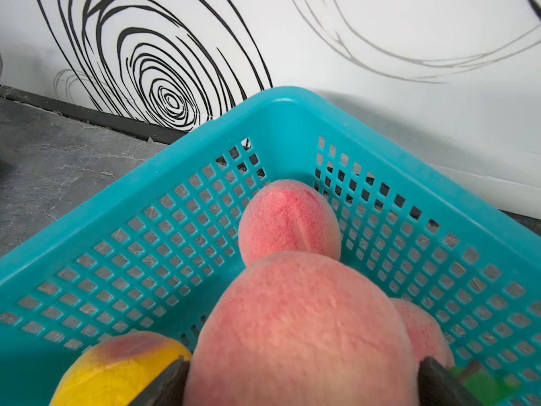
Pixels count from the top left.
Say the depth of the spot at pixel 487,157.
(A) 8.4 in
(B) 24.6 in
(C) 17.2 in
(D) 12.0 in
A

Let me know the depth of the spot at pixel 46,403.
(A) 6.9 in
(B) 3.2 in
A

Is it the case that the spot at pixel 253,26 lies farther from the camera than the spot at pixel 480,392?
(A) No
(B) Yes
B

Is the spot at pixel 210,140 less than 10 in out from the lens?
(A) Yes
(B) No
A

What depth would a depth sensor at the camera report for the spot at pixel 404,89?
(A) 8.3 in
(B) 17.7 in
A

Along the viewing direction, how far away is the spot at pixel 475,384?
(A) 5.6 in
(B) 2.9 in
A

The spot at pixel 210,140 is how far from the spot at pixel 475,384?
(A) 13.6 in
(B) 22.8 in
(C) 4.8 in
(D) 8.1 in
D

